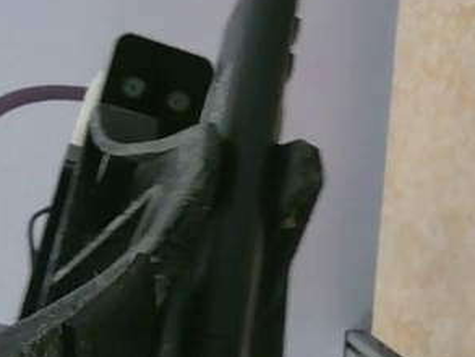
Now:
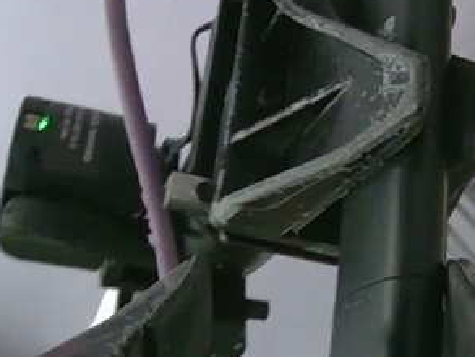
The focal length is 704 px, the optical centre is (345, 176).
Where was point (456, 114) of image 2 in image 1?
moved
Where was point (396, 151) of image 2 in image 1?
moved
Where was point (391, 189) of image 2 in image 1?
moved
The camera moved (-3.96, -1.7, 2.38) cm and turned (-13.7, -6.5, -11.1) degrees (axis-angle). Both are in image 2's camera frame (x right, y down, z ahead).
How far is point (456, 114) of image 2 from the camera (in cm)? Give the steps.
In image 1: it moved, so can't triangulate
Depth ≈ 16.1 cm
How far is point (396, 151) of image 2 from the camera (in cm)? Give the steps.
In image 1: it moved, so can't triangulate
Depth ≈ 15.3 cm
